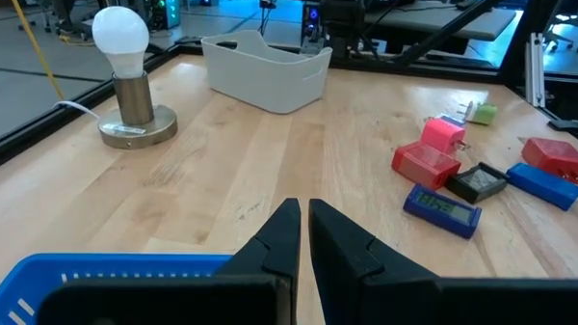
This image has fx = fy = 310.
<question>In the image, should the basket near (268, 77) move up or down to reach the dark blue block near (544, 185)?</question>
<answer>Down.</answer>
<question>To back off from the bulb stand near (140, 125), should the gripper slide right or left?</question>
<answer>Right.</answer>
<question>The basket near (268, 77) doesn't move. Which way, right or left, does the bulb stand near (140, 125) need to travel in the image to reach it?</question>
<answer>Right.</answer>
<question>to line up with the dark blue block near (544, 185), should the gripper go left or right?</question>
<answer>Right.</answer>
